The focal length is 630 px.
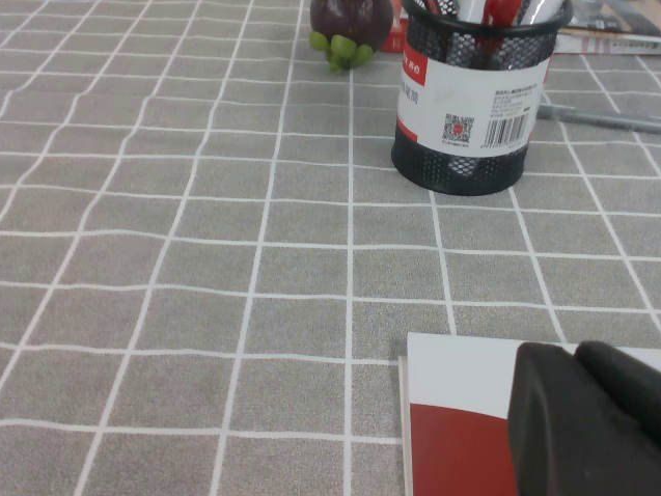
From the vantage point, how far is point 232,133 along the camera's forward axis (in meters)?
0.43

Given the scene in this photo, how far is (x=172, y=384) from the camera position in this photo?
266 mm

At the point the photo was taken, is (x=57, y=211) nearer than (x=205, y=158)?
Yes

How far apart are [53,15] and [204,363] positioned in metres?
0.45

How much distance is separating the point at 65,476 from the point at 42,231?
0.15 metres

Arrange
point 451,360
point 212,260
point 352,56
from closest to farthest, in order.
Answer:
1. point 451,360
2. point 212,260
3. point 352,56

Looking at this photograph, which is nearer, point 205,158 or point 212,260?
point 212,260

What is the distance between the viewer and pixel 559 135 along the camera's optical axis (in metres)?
0.43

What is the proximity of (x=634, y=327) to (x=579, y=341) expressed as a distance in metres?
0.03

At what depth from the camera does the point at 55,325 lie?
29.1cm

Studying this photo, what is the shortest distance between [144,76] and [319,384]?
0.33 meters

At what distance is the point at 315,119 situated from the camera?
44.3cm

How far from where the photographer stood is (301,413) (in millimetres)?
256

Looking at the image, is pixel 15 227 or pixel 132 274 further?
pixel 15 227

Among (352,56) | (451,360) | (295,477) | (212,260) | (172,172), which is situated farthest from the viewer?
(352,56)

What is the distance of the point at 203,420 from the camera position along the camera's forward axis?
0.829 ft

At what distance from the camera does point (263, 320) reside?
295 mm

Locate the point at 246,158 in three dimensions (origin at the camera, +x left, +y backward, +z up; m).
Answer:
(0.054, -0.403, 0.058)

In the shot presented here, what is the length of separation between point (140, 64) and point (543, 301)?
365mm

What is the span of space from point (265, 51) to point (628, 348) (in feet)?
1.23

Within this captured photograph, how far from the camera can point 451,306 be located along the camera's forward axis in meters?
0.30

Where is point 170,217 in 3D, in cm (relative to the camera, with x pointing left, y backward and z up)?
(9.0, -35.4, 1.7)

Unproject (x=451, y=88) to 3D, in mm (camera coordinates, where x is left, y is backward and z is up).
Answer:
(-64, -337, 85)
